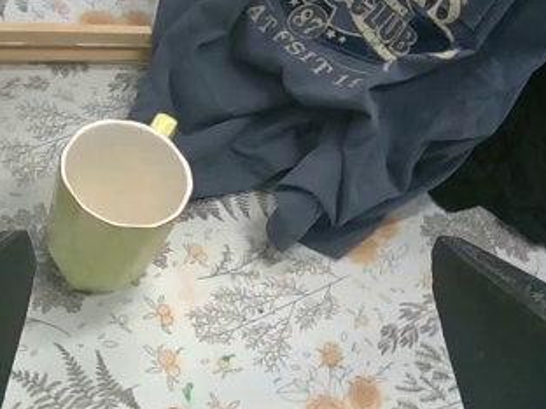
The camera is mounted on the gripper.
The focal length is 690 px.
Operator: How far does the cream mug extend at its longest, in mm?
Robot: 117
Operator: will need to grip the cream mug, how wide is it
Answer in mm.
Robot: 78
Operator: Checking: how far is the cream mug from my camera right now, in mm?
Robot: 458
